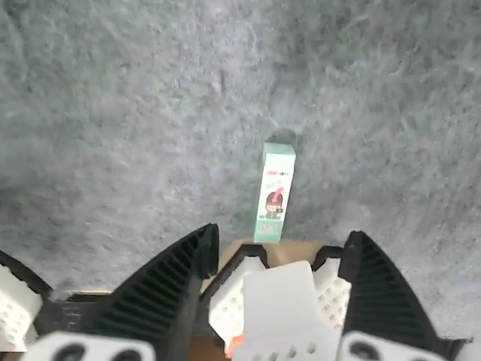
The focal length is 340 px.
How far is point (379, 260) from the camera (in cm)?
11.1
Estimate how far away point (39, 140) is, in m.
0.190
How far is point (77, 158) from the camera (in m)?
0.196
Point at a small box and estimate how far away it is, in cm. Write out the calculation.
Position in the image: (279, 156)
Endpoints: (260, 191), (288, 195)
Apparent size = √((288 - 260)² + (195 - 191)²) = 28 px
Physical size ≈ 1.6 cm
Depth = focal length · physical size / apparent size = 340 · 1.6 / 28 = 19.4 cm
